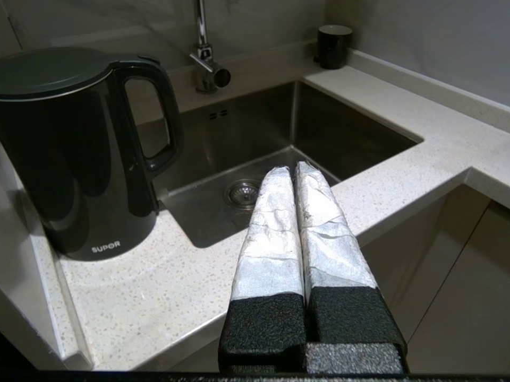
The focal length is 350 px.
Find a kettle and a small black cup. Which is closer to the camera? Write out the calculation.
Kettle: pixel (47, 93), depth ≈ 31.1 cm
Small black cup: pixel (332, 33), depth ≈ 90.4 cm
Depths: 31.1 < 90.4
Closer: kettle
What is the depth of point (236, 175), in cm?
96.1
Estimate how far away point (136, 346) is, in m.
0.36
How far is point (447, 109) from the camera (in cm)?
79.1
